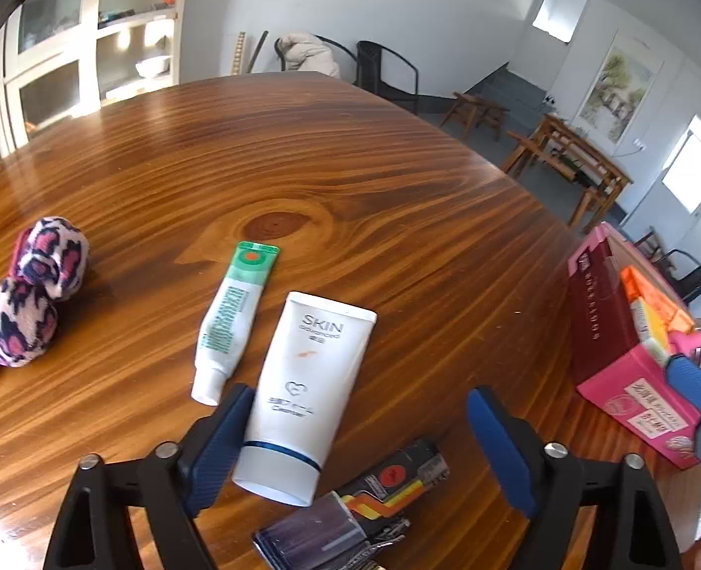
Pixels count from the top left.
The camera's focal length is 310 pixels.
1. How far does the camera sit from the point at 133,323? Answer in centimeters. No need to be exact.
About 13cm from the camera.
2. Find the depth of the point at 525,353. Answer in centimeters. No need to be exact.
Somewhere near 17cm.
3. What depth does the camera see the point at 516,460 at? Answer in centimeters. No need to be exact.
The point at 516,460 sits about 6cm away.
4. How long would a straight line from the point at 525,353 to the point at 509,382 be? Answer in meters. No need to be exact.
Around 0.03m, point to point.
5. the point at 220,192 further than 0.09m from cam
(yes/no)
yes
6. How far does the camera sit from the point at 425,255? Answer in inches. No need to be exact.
The depth is 8in.
